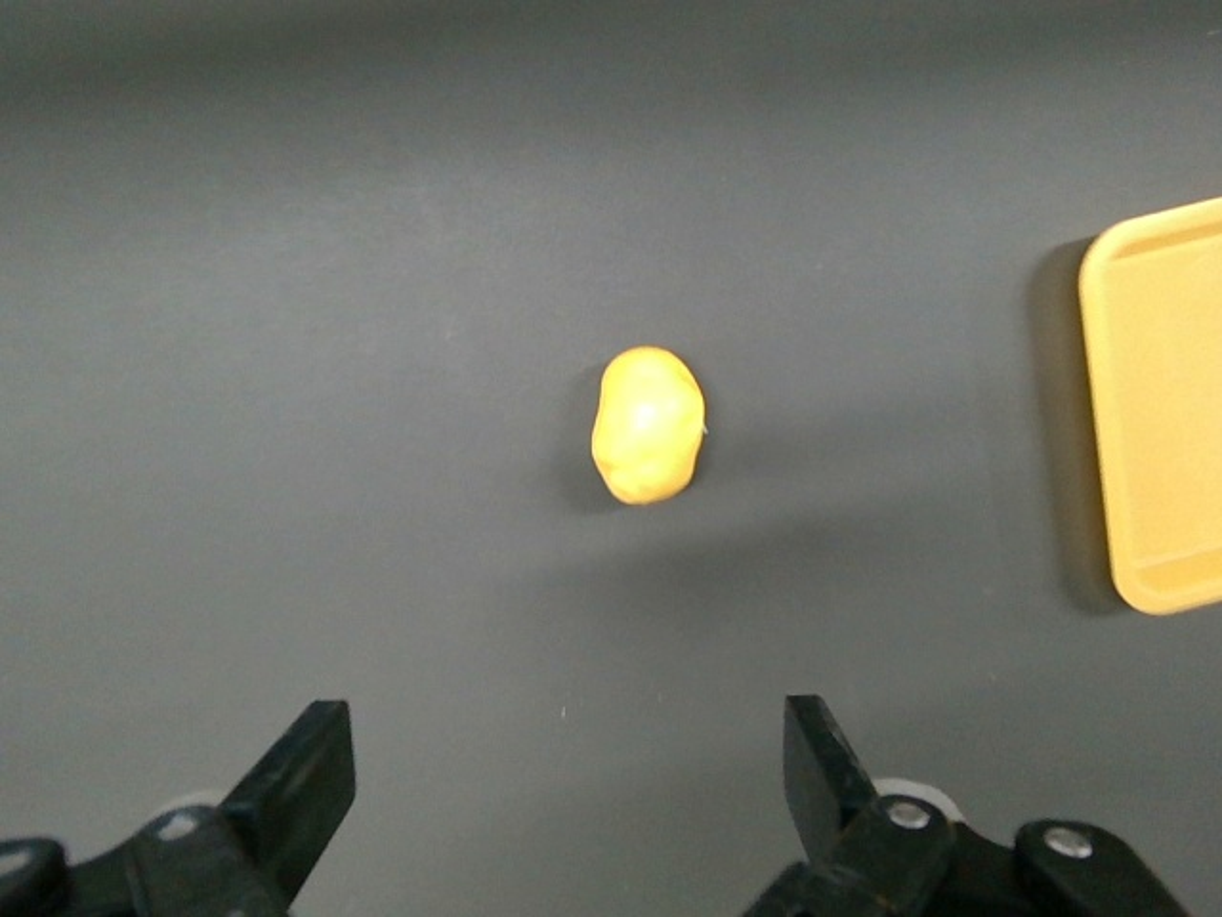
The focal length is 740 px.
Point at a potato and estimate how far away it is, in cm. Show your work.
Pixel: (650, 423)
Endpoints: (635, 506), (663, 348)
Apparent size = √((663 − 635)² + (506 − 348)²) = 160 px
True size ≈ 9.6 cm
Distance = focal length × true size ÷ apparent size = 740 × 9.6 ÷ 160 = 44.4 cm
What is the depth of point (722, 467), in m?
0.482
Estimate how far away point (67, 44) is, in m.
0.410
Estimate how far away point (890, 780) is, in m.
0.511
